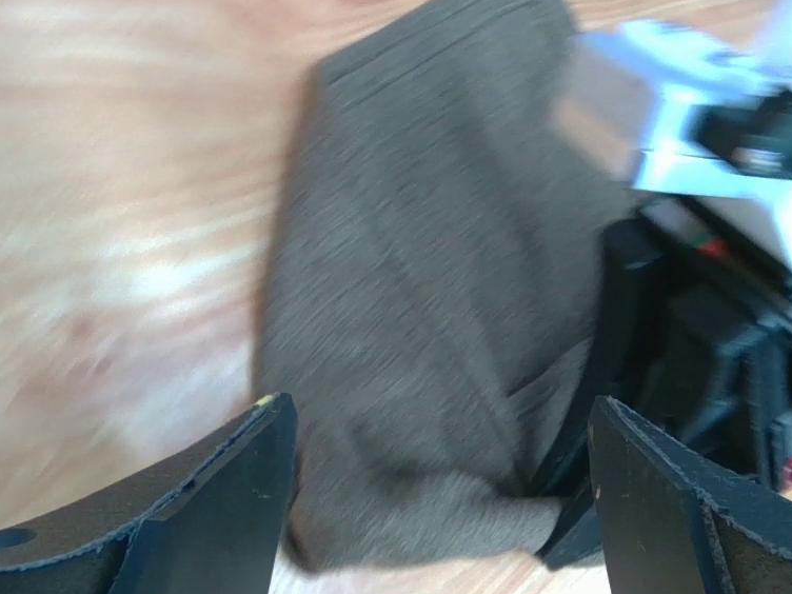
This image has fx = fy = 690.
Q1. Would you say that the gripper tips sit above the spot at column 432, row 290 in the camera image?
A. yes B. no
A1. B.

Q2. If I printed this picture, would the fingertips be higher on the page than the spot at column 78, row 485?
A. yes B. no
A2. A.

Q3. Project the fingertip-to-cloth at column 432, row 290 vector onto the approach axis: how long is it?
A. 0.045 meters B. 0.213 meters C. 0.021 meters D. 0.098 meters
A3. D.

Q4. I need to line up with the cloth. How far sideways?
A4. 0.005 meters to the left

